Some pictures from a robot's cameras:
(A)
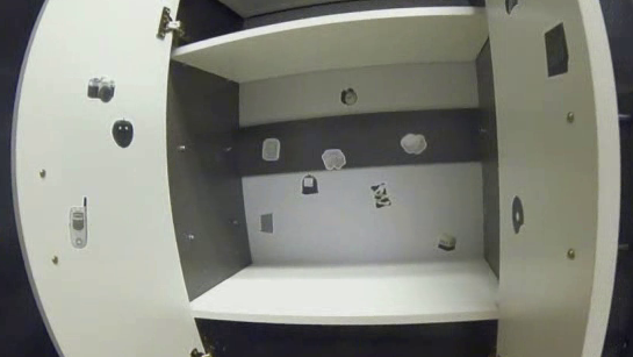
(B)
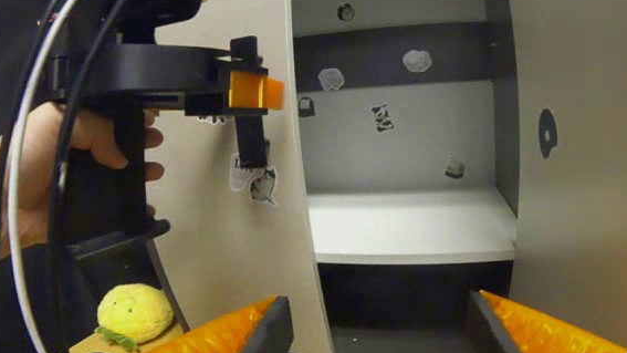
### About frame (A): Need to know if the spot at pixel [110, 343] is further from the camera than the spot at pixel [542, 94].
Yes.

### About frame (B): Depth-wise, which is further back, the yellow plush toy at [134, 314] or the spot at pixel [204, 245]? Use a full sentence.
From the camera's viewpoint, the farther of the yellow plush toy at [134, 314] and the spot at pixel [204, 245] is the yellow plush toy at [134, 314].

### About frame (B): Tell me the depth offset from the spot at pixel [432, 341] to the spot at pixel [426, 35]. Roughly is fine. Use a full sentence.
The range offset of the spot at pixel [426, 35] beyond the spot at pixel [432, 341] is 7 centimeters.

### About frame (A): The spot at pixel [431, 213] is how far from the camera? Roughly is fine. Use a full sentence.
Looking through the camera, the spot at pixel [431, 213] is about 65 centimeters away.

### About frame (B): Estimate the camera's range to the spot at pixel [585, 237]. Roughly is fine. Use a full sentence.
The spot at pixel [585, 237] has a depth from the camera of 16 centimeters.

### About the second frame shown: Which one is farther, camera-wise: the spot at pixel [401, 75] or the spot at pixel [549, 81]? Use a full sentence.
Comparing the spot at pixel [401, 75] with the spot at pixel [549, 81], the object at greater depth is the spot at pixel [401, 75].

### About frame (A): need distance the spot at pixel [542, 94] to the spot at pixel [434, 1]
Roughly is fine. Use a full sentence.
Taking depth into account, the spot at pixel [542, 94] and the spot at pixel [434, 1] are 57 centimeters apart.

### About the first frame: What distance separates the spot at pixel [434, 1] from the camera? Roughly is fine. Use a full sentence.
From the lens, the spot at pixel [434, 1] is about 67 centimeters away.

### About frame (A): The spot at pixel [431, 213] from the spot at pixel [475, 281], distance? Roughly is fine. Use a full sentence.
A string stretched from the spot at pixel [431, 213] to the spot at pixel [475, 281] would measure 19 centimeters.

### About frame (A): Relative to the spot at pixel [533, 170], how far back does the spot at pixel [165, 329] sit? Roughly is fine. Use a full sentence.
With the spot at pixel [533, 170] set to zero depth, the spot at pixel [165, 329] sits at 19 centimeters.

